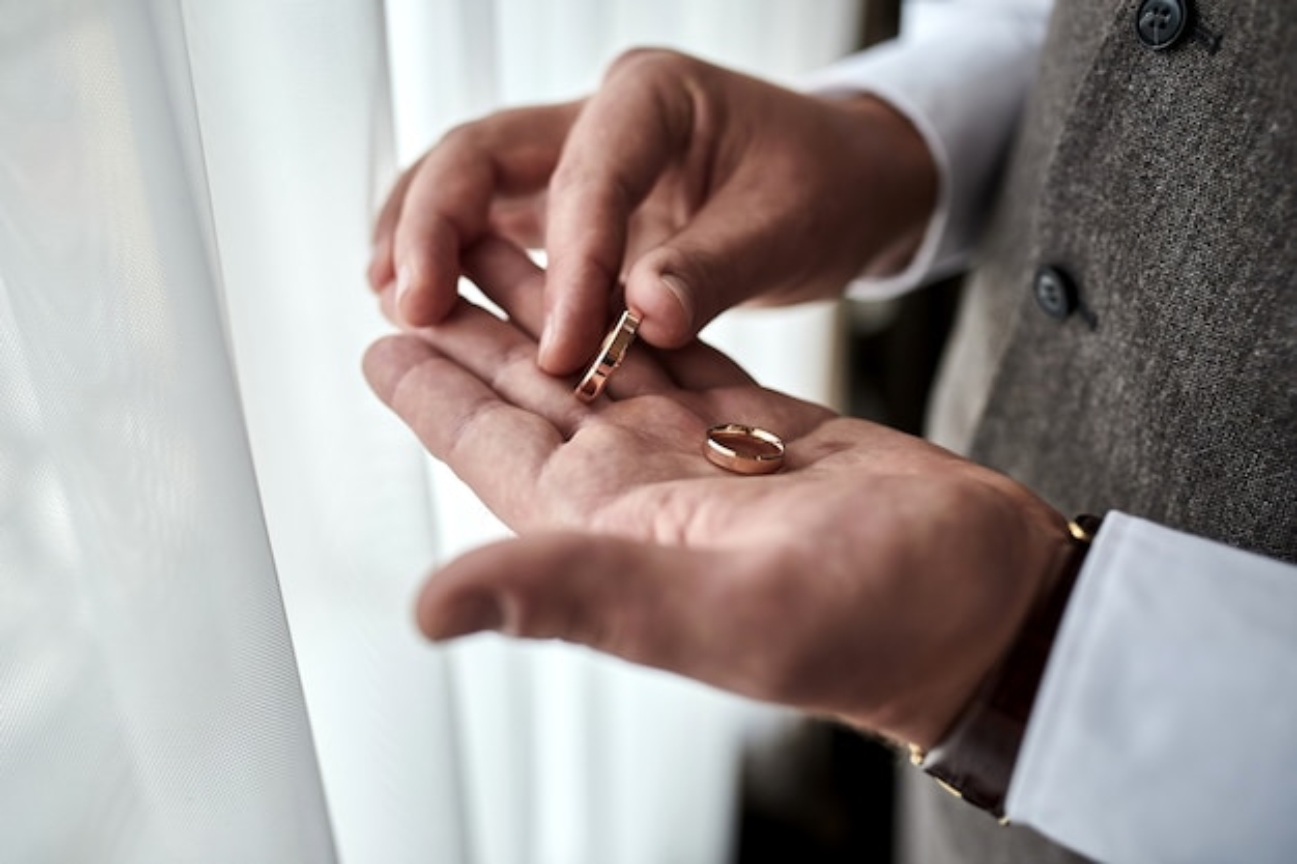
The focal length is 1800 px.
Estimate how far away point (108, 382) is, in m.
0.337
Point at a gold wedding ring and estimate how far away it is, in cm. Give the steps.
Position in the image: (608, 357)
Opposite edges: (583, 400), (635, 313)
Span in the image = sqrt((635 - 583)**2 + (400 - 313)**2) = 101 px
True span ~ 2.2 cm
Distance from the camera = focal length * true span / span in the image = 1800 * 2.2 / 101 = 39.2 cm
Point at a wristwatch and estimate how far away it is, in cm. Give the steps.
Position in the image: (1005, 699)
Opposite edges: (958, 796), (1094, 516)
Span in the image = sqrt((1094 - 958)**2 + (796 - 516)**2) = 311 px
True span ~ 5.8 cm
Distance from the camera = focal length * true span / span in the image = 1800 * 5.8 / 311 = 33.6 cm
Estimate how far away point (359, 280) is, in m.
0.428
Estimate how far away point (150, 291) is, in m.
0.339
